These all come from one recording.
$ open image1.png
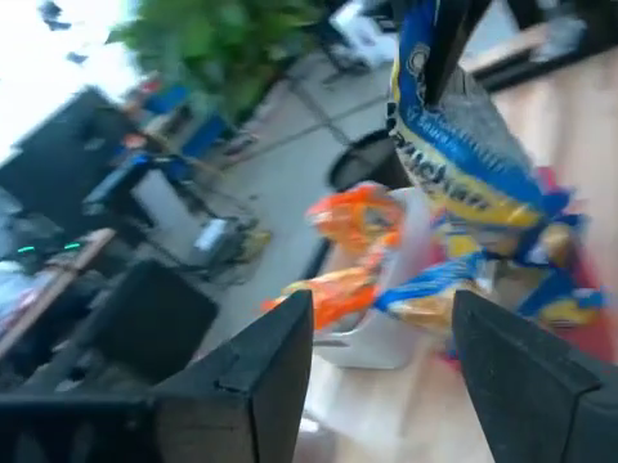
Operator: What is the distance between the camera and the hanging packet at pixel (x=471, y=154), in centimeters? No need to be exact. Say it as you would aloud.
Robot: Twenty centimetres.
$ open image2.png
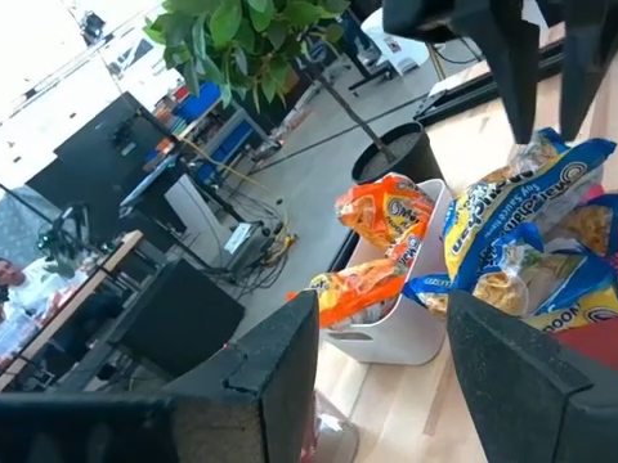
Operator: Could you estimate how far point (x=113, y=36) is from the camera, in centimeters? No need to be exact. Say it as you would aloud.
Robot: Four hundred eighty-three centimetres.
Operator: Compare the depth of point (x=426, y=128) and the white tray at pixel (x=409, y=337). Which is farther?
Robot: Point (x=426, y=128).
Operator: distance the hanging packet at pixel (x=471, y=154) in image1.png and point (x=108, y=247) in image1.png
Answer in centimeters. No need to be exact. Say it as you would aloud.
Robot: Three hundred thirty-four centimetres.
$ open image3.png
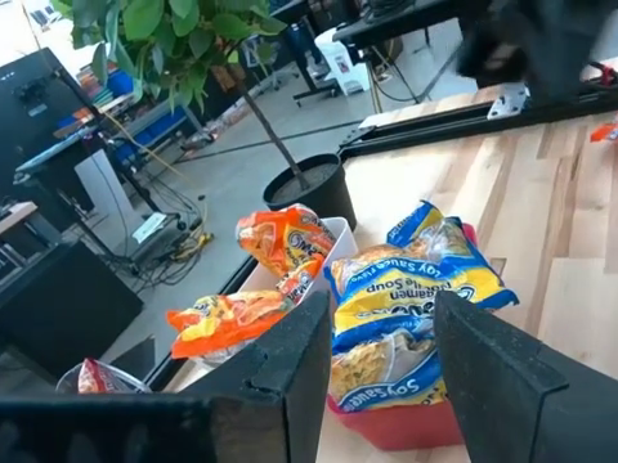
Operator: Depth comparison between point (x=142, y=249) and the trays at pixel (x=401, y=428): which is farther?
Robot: Point (x=142, y=249).
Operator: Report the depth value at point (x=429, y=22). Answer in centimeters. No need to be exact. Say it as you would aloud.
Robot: One hundred two centimetres.
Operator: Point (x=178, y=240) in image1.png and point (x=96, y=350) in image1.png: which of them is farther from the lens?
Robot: Point (x=178, y=240) in image1.png.
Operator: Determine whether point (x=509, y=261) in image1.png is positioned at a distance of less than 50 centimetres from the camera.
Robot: Yes.
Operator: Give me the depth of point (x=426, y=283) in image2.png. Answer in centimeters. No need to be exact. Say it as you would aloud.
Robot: Thirty-one centimetres.
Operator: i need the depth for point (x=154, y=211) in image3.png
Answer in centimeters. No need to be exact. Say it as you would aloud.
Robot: Three hundred eighty-six centimetres.
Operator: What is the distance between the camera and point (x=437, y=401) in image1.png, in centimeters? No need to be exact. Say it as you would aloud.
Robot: Thirty-six centimetres.
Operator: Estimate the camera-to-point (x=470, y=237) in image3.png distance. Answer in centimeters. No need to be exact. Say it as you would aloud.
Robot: Thirty-six centimetres.
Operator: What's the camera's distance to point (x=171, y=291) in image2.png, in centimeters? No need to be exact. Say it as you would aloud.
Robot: Two hundred seventy-two centimetres.
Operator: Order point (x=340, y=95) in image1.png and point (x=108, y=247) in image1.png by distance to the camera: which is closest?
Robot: Point (x=108, y=247) in image1.png.
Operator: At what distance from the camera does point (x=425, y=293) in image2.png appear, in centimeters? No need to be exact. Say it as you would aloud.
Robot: Thirty-one centimetres.
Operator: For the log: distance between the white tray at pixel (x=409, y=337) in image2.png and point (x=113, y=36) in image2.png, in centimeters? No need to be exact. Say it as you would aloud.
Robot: Five hundred forty-eight centimetres.
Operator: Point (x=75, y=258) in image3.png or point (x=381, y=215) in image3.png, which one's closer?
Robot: Point (x=381, y=215) in image3.png.
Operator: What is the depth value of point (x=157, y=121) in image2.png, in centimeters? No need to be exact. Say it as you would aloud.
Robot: Three hundred forty-six centimetres.
